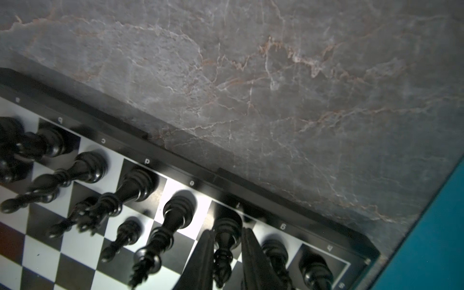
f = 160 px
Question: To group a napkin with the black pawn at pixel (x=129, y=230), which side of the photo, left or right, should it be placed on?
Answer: left

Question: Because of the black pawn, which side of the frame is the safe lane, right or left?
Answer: right

